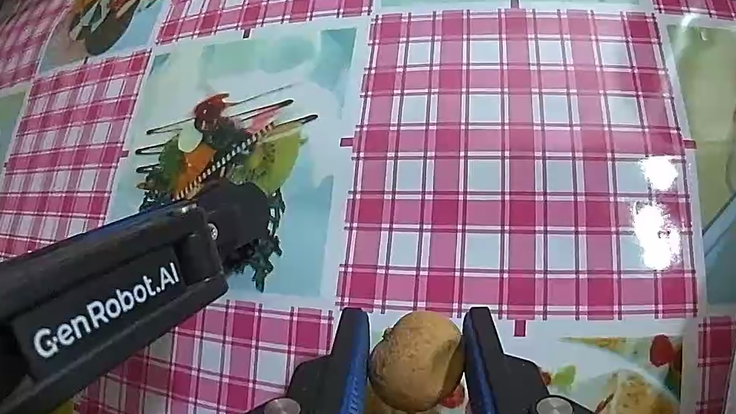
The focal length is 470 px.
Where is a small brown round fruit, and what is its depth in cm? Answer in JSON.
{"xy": [418, 357], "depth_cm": 10.6}
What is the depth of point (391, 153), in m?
0.170
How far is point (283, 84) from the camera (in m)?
0.191
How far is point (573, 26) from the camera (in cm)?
17.4
